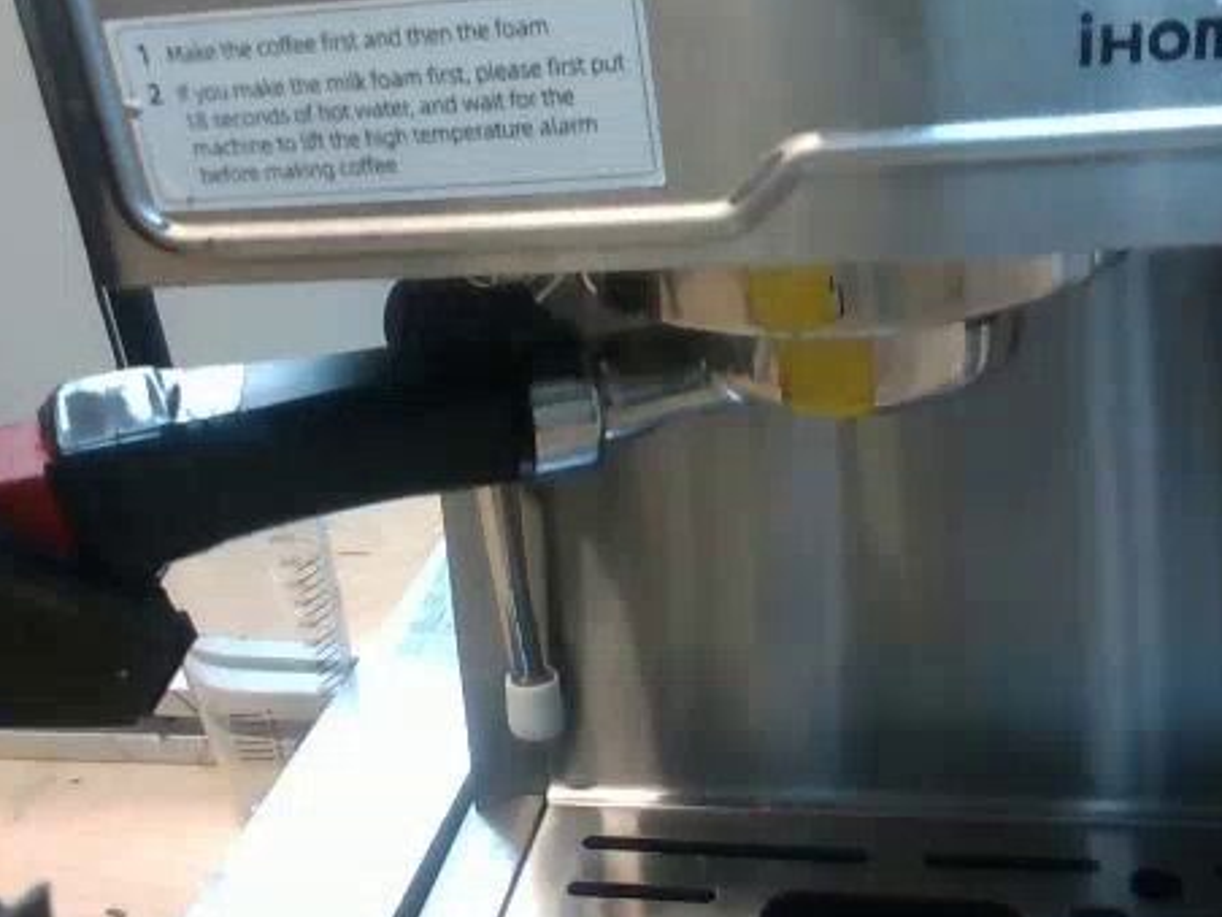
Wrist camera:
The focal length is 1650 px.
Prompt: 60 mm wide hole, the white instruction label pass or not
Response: Yes.

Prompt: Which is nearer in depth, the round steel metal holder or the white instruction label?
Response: white instruction label

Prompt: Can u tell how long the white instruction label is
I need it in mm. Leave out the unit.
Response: 73

